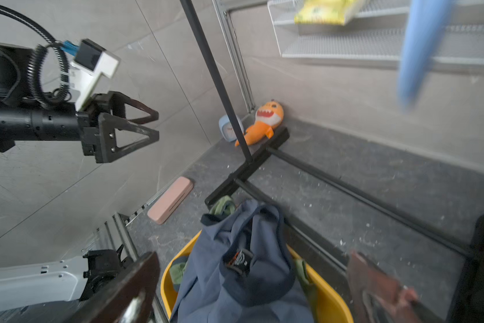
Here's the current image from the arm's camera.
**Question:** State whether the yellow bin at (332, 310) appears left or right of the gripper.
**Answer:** right

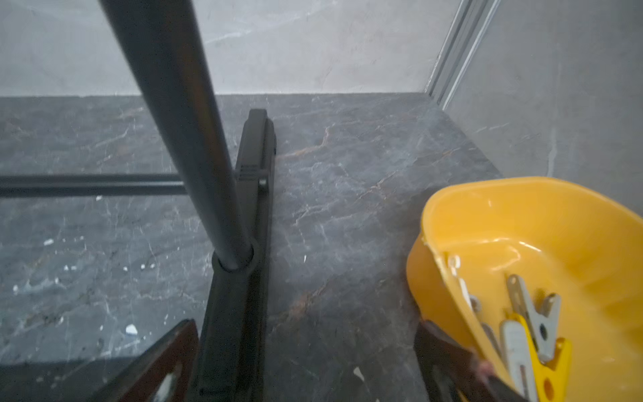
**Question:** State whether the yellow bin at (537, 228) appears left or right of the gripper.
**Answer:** right

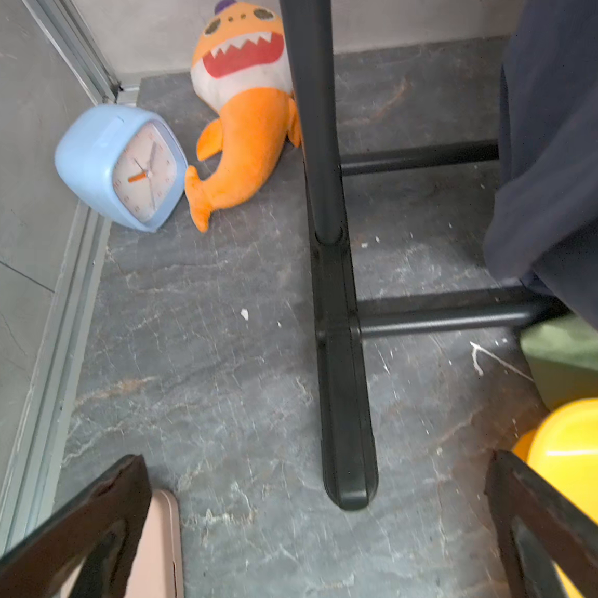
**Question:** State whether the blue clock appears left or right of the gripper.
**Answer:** left

